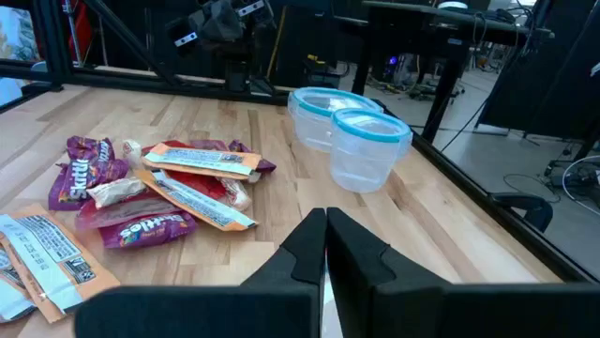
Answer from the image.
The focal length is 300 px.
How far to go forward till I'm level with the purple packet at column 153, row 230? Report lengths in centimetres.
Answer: 15.4 cm
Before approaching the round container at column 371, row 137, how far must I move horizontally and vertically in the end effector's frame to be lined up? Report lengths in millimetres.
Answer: right: 80 mm; down: 36 mm
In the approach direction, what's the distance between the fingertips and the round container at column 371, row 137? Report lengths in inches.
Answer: 10.3 in
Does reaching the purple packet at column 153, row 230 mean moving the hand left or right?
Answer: left
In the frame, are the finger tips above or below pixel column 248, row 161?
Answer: below
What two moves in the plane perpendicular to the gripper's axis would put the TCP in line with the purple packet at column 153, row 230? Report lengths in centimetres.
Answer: left: 14.7 cm; down: 9.9 cm
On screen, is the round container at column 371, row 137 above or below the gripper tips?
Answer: above
